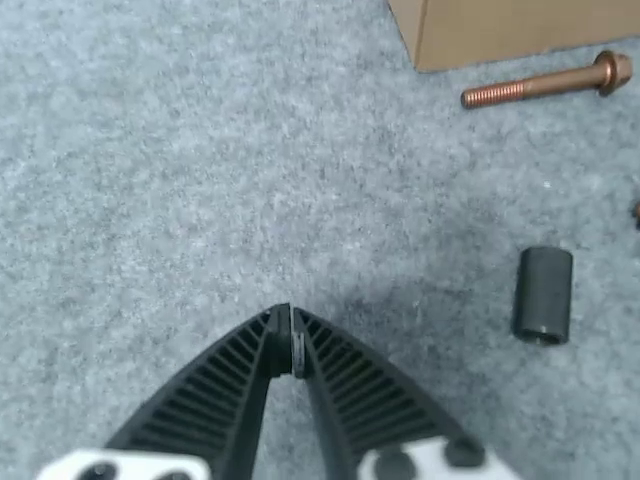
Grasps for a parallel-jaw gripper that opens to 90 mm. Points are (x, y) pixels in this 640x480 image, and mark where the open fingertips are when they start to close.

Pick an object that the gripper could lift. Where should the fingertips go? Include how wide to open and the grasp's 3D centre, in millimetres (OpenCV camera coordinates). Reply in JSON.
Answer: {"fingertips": [[481, 287], [594, 311]], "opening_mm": 40, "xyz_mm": [82, 22, 171]}

